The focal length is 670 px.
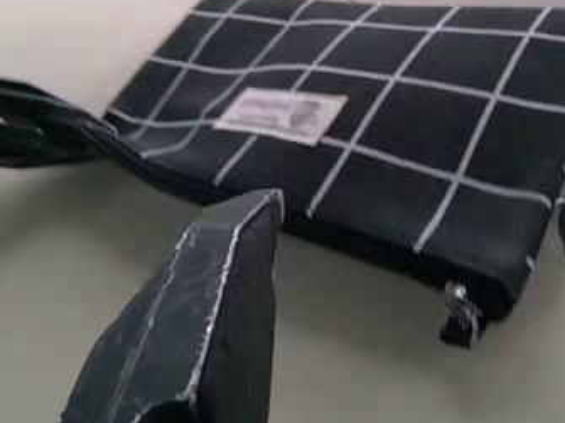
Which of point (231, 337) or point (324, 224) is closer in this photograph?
point (231, 337)

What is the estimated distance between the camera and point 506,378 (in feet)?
0.566

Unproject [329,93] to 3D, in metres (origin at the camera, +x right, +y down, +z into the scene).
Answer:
(0.018, -0.045, 0.253)

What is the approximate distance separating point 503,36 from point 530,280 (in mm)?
97

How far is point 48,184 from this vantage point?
310mm

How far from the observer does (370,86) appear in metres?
0.246

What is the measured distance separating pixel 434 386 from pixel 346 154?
85mm

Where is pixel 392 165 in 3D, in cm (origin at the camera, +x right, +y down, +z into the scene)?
(3.6, -1.5, 21.7)

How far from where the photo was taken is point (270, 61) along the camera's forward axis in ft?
0.950

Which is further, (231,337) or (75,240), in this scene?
(75,240)

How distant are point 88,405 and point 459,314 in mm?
139

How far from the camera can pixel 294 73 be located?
274mm

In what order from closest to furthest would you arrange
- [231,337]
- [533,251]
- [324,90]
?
[231,337], [533,251], [324,90]

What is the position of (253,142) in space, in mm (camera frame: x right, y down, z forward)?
(-10, -26, 253)

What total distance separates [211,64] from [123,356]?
0.848ft

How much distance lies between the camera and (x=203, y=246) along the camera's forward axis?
3.04 inches

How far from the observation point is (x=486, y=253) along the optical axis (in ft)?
0.605

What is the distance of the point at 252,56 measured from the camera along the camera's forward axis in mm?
300

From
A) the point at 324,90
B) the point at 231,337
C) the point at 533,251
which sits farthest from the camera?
the point at 324,90

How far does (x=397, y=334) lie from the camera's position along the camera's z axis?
19.3 centimetres

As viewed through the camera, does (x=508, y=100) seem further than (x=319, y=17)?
No

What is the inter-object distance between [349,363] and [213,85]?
15.3cm

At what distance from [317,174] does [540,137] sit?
0.075 metres
